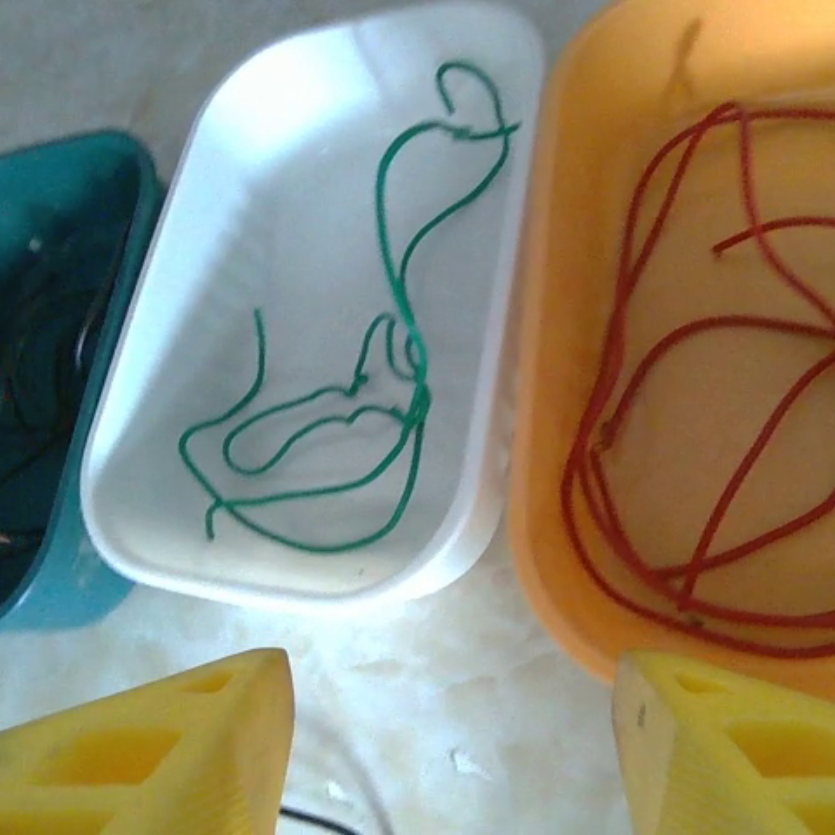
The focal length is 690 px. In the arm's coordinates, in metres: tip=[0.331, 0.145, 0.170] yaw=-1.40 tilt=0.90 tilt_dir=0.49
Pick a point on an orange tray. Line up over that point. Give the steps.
Orange tray: pixel (545, 574)
Where the gripper would land: (622, 695)
Gap right in the picture ≈ -0.010 m
Gap up in the picture ≈ 0.031 m
Picture right, in the arm's axes = (cos(yaw), sin(yaw)) = (cos(-1.40), sin(-1.40)) = (0.170, -0.985)
Picture up, in the arm's axes = (-sin(yaw), cos(yaw)) = (0.985, 0.170)
Move = gap right × picture right + gap up × picture up = -0.010 × (0.170, -0.985) + 0.031 × (0.985, 0.170) = (0.029, 0.015) m
Target = tip + move = (0.331, 0.145) + (0.029, 0.015) = (0.360, 0.160) m
Distance to move = √(0.029² + 0.015²) = 0.033 m
Already lined up (within 0.02 m)? 0.033 ≥ 0.02, so no
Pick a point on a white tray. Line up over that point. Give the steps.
White tray: pixel (293, 574)
Where the gripper would land: (622, 695)
Gap right in the picture ≈ -0.133 m
Gap up in the picture ≈ 0.049 m
Picture right, in the arm's axes = (cos(yaw), sin(yaw)) = (cos(-1.40), sin(-1.40)) = (0.170, -0.985)
Picture up, in the arm's axes = (-sin(yaw), cos(yaw)) = (0.985, 0.170)
Move = gap right × picture right + gap up × picture up = -0.133 × (0.170, -0.985) + 0.049 × (0.985, 0.170) = (0.026, 0.139) m
Target = tip + move = (0.331, 0.145) + (0.026, 0.139) = (0.357, 0.284) m
Distance to move = √(0.026² + 0.139²) = 0.141 m
Already lined up (within 0.02 m)? 0.141 ≥ 0.02, so no
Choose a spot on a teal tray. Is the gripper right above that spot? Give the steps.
Teal tray: pixel (101, 592)
Where the gripper would land: (622, 695)
Gap right in the picture ≈ -0.207 m
Gap up in the picture ≈ 0.042 m
Picture right, in the arm's axes = (cos(yaw), sin(yaw)) = (cos(-1.40), sin(-1.40)) = (0.170, -0.985)
Picture up, in the arm's axes = (-sin(yaw), cos(yaw)) = (0.985, 0.170)
Move = gap right × picture right + gap up × picture up = -0.207 × (0.170, -0.985) + 0.042 × (0.985, 0.170) = (0.006, 0.211) m
Target = tip + move = (0.331, 0.145) + (0.006, 0.211) = (0.337, 0.356) m
Distance to move = √(0.006² + 0.211²) = 0.211 m
Lined up (within 0.02 m)? 0.211 ≥ 0.02, so no
